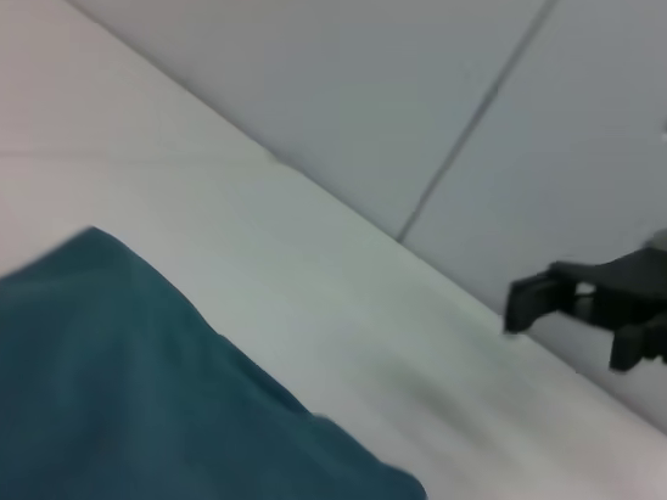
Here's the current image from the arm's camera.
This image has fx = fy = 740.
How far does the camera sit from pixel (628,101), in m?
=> 0.797
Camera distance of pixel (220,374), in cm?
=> 44.3
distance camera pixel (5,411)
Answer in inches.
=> 13.0
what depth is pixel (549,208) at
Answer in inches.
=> 33.2
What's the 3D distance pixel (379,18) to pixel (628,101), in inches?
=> 11.8
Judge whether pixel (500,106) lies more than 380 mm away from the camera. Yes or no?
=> Yes.
